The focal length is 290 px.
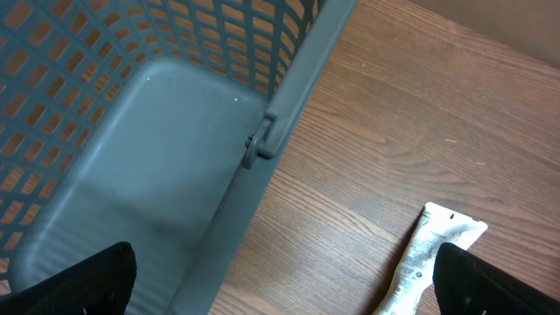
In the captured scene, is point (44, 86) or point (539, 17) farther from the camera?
point (539, 17)

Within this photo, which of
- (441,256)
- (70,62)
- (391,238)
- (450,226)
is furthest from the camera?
(391,238)

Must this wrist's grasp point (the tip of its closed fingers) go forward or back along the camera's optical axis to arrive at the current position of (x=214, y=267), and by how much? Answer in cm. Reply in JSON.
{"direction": "forward", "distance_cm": 2.9}

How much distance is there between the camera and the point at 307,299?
1.223ft

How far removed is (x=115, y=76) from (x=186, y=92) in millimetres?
93

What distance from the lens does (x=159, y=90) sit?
0.417 metres

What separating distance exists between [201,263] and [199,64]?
0.352 metres

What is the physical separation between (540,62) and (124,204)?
683mm

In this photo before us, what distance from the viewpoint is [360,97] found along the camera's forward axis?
449mm

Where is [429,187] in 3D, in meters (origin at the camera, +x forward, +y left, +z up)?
(0.413, -0.215, -0.042)

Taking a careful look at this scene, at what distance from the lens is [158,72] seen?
42.2 centimetres

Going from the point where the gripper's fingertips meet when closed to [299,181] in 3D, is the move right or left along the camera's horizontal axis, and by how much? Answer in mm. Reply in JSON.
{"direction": "right", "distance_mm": 27}

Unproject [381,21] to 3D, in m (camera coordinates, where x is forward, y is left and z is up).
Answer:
(0.487, -0.172, 0.237)

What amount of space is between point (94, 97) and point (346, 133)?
35.1cm

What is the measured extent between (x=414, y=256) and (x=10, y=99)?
0.476m

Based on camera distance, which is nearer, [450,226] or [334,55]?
[450,226]

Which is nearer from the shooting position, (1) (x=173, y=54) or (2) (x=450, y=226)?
(2) (x=450, y=226)

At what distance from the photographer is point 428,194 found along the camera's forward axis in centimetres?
41.0

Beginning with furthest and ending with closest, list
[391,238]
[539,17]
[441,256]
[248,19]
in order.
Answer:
[539,17]
[391,238]
[248,19]
[441,256]

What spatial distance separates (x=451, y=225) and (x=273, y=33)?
32.3cm

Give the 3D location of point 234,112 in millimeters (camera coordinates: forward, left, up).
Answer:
(411, 68, 67)

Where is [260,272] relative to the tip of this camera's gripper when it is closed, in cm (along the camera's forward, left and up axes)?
(28.6, 2.8, -11.9)

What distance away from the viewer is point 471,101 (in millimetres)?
449

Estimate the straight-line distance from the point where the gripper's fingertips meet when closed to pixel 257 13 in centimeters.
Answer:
25.4

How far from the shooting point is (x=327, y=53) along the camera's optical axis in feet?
0.494

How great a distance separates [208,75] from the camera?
1.371ft

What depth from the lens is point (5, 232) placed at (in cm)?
32.0
